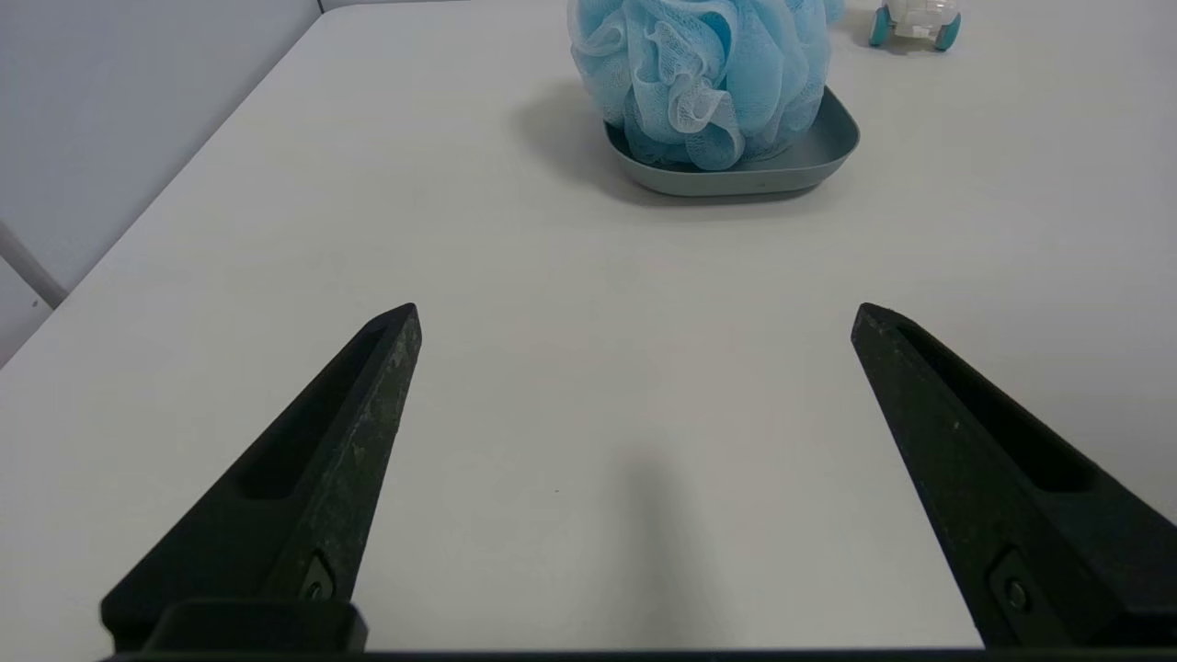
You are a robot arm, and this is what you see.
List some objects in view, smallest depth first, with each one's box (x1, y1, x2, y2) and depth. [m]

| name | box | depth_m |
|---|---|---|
| blue mesh bath sponge | [568, 0, 842, 170] | 0.259 |
| gray plastic tray | [605, 87, 860, 197] | 0.322 |

